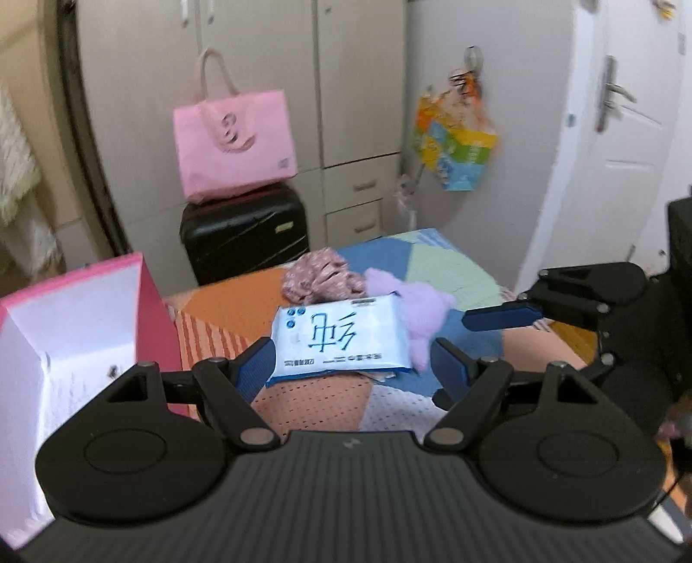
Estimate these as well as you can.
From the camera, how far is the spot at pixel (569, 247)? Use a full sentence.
The z-distance from the camera to the spot at pixel (569, 247) is 848 mm.
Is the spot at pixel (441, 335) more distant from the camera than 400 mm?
No
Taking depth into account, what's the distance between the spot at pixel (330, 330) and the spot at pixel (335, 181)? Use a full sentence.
A string stretched from the spot at pixel (330, 330) to the spot at pixel (335, 181) would measure 934 mm.
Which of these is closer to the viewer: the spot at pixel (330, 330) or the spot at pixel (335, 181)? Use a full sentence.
Comparing the spot at pixel (330, 330) and the spot at pixel (335, 181), the smaller distance from the camera belongs to the spot at pixel (330, 330).
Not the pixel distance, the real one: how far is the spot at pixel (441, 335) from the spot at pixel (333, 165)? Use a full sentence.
The 3D distance between the spot at pixel (441, 335) and the spot at pixel (333, 165) comes to 898 mm.
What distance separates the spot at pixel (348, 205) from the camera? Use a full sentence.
Relative to the camera, the spot at pixel (348, 205) sits at a depth of 1230 mm.
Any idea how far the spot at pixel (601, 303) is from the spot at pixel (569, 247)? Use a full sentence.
The estimated distance from the spot at pixel (569, 247) to the spot at pixel (601, 303) is 886 mm.
